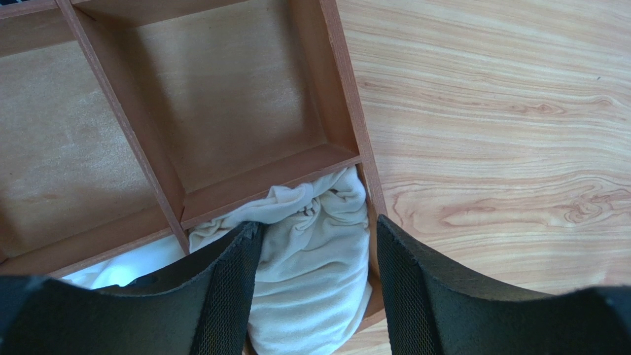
Input: Please determine how far apart the cream-beige rolled underwear at (315, 273) and the brown wooden tray at (342, 89) are. Tell me briefly.
Output: Around 8.4 centimetres, point to point.
Input: Please determine whether point (550, 255) is closer to the camera than the brown wooden tray at (342, 89). Yes or no?
Output: no
Input: Please report the distance between the lens and the cream-beige rolled underwear at (315, 273). Answer in a sentence.
Output: That's 14.4 centimetres.
Input: Which is nearer to us in this shot, point (563, 205) or point (188, 313)? Answer in a sentence.
Output: Point (188, 313) is closest.
Input: how far is point (188, 313) from point (563, 205) in real life
Tell me briefly.
Output: Roughly 30.5 centimetres in a straight line.
Input: So how far is point (581, 76) from point (550, 255)? Tell me briefly.
Output: Around 14.8 centimetres, point to point.
Input: When you look at this picture and think about how far things are from the camera, which would you say is nearer, point (102, 233) or point (496, 205)? Tell me briefly.
Output: Point (102, 233), I think.
Input: What's the range from the camera to point (581, 76)? Tell me briefly.
Output: Roughly 23.7 centimetres.
